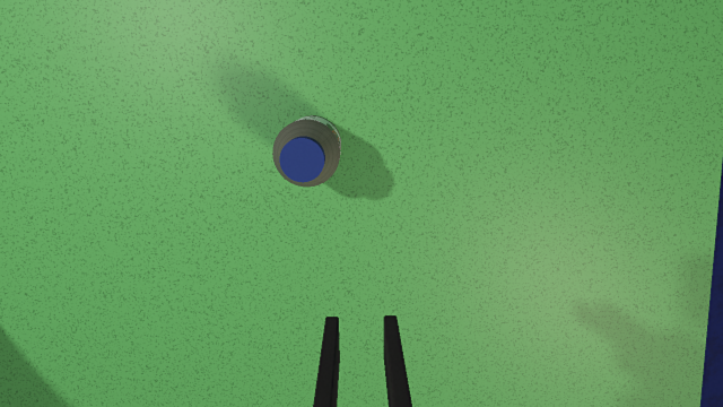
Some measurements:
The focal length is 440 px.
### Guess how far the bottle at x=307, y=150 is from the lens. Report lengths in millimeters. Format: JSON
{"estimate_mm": 294}

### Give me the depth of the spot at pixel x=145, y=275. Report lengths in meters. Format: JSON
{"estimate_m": 0.420}

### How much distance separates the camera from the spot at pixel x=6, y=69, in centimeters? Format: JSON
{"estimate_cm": 37.2}

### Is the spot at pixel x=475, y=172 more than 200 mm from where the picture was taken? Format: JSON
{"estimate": true}

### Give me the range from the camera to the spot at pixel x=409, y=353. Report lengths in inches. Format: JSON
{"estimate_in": 17.7}

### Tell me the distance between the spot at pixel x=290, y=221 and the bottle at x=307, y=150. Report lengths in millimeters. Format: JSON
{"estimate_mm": 132}

